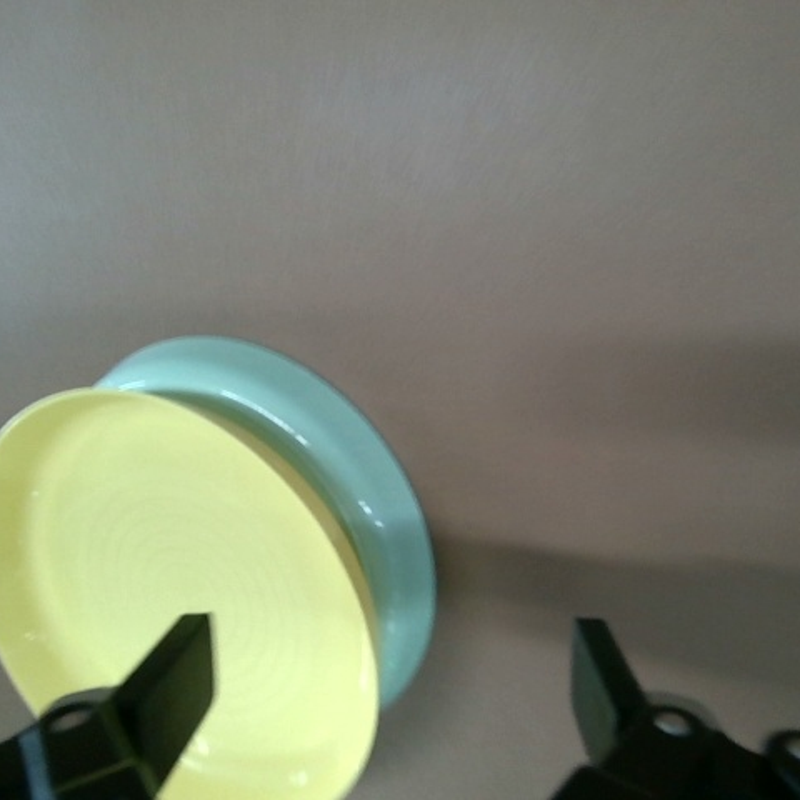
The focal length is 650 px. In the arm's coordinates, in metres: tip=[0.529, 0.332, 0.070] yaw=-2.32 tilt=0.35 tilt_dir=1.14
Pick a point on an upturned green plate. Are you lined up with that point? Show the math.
Upturned green plate: at (380, 500)
Going straight down, the gripper lands at: (477, 524)
Offset right in the image ≈ -0.031 m
Offset up in the image ≈ 0.010 m
Image right, in the arm's axes = (cos(yaw), sin(yaw)) = (cos(-2.32), sin(-2.32)) = (-0.681, -0.732)
Image up, in the arm's axes = (-sin(yaw), cos(yaw)) = (0.732, -0.681)
Move = offset right × image right + offset up × image up = -0.031 × (-0.681, -0.732) + 0.010 × (0.732, -0.681) = (0.028, 0.016) m
Target = tip + move = (0.529, 0.332) + (0.028, 0.016) = (0.557, 0.348) m
Distance to move = √(0.028² + 0.016²) = 0.032 m
Lined up (within 0.02 m)? 0.032 ≥ 0.02, so no
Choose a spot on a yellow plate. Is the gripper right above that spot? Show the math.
Yellow plate: at (172, 585)
Going straight down, the gripper lands at: (477, 524)
Offset right in the image ≈ -0.123 m
Offset up in the image ≈ -0.035 m
Image right, in the arm's axes = (cos(yaw), sin(yaw)) = (cos(-2.32), sin(-2.32)) = (-0.681, -0.732)
Image up, in the arm's axes = (-sin(yaw), cos(yaw)) = (0.732, -0.681)
Move = offset right × image right + offset up × image up = -0.123 × (-0.681, -0.732) + (-0.035) × (0.732, -0.681) = (0.058, 0.114) m
Target = tip + move = (0.529, 0.332) + (0.058, 0.114) = (0.587, 0.446) m
Distance to move = √(0.058² + 0.114²) = 0.128 m
Lined up (within 0.02 m)? 0.128 ≥ 0.02, so no
